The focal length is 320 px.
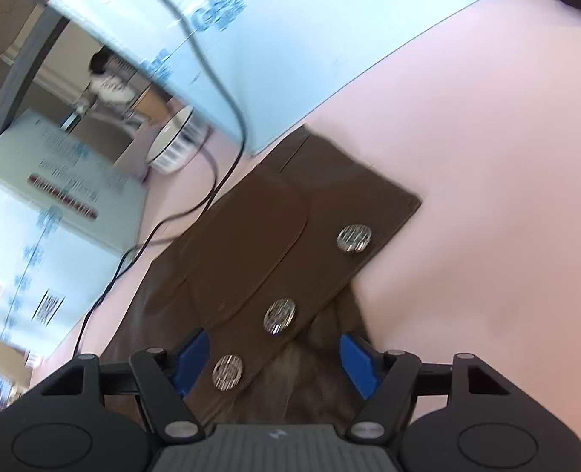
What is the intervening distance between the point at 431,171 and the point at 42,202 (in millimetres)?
418

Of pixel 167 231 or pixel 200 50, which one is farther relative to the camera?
pixel 167 231

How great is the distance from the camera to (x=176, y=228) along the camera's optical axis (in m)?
0.364

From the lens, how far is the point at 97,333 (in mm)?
391

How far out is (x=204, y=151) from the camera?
42.5 cm

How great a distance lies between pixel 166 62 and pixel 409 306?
26.2cm

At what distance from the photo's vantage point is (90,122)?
2162mm

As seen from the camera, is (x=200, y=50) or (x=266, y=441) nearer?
(x=266, y=441)

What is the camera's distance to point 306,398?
0.151 meters

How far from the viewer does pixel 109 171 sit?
45.4cm

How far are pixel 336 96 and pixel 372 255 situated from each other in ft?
0.611

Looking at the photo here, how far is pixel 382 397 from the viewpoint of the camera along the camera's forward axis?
6.5 centimetres

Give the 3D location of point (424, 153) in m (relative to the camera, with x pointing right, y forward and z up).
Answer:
(0.089, 0.195, 0.056)

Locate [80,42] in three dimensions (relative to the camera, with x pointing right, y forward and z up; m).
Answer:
(-2.206, 2.403, 2.158)

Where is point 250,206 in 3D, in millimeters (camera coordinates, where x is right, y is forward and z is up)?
(-32, 258, 24)

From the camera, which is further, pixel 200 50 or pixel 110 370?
pixel 200 50

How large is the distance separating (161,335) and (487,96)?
1.051 feet

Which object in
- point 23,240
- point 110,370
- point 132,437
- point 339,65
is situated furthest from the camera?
point 23,240

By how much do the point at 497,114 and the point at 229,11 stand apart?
0.219m

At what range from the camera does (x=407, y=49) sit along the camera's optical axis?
26.2cm

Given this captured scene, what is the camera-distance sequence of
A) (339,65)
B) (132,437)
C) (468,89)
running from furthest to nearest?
(339,65), (468,89), (132,437)

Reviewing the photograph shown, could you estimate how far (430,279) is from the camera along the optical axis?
154mm

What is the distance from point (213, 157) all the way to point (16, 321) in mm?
518
